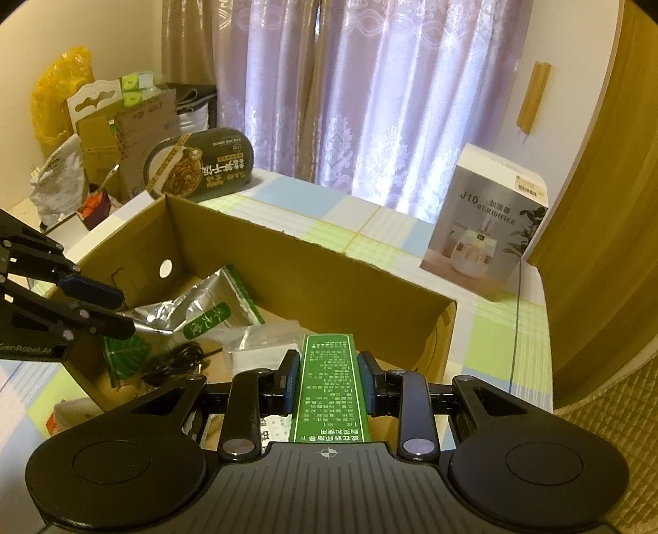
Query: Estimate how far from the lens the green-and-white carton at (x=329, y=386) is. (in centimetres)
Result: around 11.1 cm
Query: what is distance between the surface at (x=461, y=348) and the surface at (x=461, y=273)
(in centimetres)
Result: around 11.9 cm
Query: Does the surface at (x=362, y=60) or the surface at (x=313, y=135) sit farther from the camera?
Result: the surface at (x=313, y=135)
